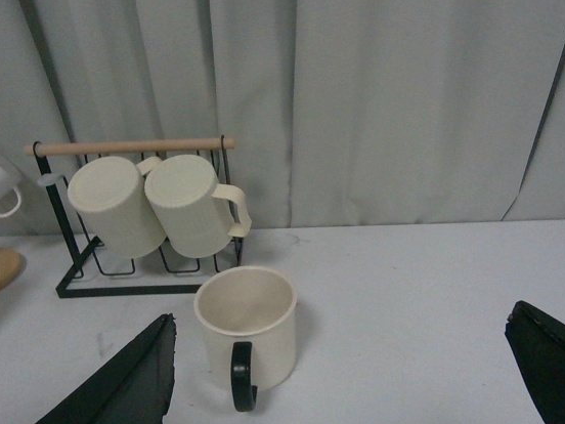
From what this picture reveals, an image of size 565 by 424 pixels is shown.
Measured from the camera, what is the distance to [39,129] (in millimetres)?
528

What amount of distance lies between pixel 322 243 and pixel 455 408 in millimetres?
294

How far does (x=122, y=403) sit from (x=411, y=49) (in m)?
0.495

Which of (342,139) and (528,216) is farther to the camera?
(528,216)

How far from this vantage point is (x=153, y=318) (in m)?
0.476

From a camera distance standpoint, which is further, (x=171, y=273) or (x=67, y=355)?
(x=171, y=273)

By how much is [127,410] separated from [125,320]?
43.2 centimetres

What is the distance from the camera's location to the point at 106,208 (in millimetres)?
410

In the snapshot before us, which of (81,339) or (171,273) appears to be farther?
(171,273)

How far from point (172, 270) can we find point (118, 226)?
12.8cm

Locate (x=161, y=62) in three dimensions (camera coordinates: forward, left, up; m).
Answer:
(0.479, 0.140, 0.172)

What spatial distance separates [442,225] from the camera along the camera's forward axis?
63.3 cm

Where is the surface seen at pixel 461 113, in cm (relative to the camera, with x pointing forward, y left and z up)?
(51.8, -22.9, 12.6)

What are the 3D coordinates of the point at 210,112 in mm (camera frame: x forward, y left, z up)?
(515, 90, 124)

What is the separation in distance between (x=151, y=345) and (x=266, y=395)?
0.322m

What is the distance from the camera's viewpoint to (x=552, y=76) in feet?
1.582

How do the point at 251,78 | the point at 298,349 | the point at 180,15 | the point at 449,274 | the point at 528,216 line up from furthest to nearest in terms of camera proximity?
1. the point at 528,216
2. the point at 449,274
3. the point at 251,78
4. the point at 180,15
5. the point at 298,349

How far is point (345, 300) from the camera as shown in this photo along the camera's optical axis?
0.490 metres

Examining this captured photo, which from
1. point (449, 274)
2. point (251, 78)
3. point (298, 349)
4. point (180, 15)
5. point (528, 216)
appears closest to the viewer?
point (298, 349)

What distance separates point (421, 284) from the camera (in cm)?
51.0

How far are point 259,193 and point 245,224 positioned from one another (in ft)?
0.440

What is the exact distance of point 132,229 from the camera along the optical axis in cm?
44.3

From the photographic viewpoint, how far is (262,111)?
51.8cm
